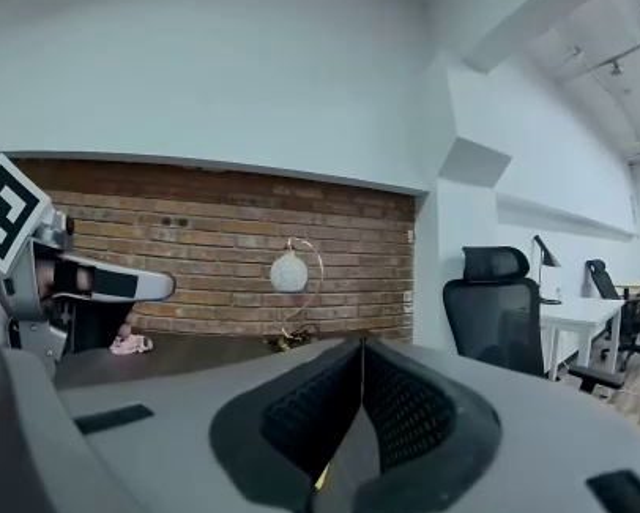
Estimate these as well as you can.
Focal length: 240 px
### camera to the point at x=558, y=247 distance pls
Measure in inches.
58.1 in

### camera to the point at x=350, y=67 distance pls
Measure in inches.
36.2 in

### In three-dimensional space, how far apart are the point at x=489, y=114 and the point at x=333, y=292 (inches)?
45.5 in

